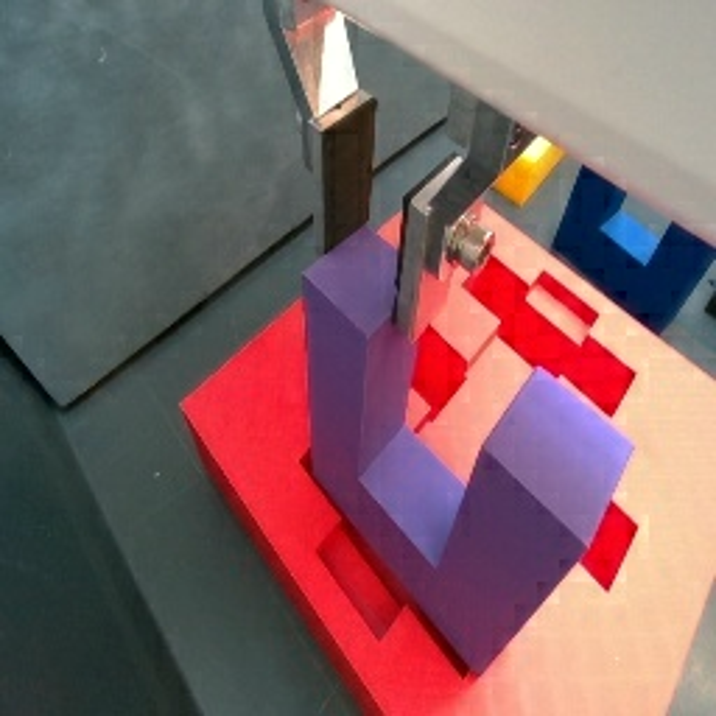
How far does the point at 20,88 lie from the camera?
26.9 centimetres

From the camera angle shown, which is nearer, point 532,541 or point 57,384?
point 532,541

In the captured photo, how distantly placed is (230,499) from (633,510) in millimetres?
207

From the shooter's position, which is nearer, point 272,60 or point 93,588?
point 93,588

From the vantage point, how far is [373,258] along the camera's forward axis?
0.159m

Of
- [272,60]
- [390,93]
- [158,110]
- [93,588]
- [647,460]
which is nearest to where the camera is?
[93,588]

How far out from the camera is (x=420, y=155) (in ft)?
1.448

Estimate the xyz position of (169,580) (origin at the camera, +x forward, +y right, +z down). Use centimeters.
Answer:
(24.3, -10.1, 9.2)

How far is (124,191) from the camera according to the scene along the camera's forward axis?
0.985 ft

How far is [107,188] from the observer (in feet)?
0.967

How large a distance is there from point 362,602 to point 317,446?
0.066m

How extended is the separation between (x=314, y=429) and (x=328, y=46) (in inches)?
4.71

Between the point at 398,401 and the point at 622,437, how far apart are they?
0.086m

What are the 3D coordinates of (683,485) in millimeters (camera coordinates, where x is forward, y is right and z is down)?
(219, 169, 47)

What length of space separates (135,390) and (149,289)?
0.055 m

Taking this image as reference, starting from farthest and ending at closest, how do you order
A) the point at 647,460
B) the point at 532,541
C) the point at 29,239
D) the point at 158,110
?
the point at 158,110 → the point at 29,239 → the point at 647,460 → the point at 532,541

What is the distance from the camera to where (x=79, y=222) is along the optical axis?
28.7 centimetres

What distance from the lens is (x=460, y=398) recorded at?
0.251 m

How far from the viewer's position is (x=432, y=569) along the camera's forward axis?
0.589 ft

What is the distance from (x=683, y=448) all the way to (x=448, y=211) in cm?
20.0

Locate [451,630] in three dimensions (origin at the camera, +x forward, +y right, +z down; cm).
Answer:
(18.0, 4.2, 8.4)

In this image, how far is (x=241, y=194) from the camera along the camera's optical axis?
345mm

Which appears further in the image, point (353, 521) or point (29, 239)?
point (29, 239)
